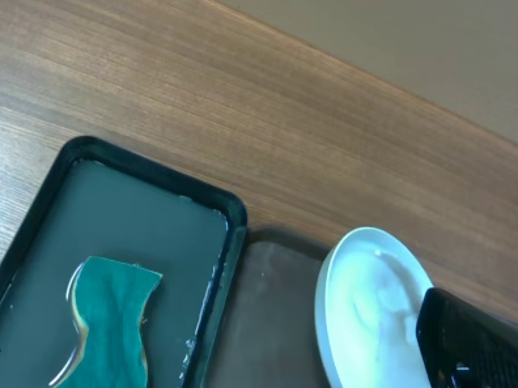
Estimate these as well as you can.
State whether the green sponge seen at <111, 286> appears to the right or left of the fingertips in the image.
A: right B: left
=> B
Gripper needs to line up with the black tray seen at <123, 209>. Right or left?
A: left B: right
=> A
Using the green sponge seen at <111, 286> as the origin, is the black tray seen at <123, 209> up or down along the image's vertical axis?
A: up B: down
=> A
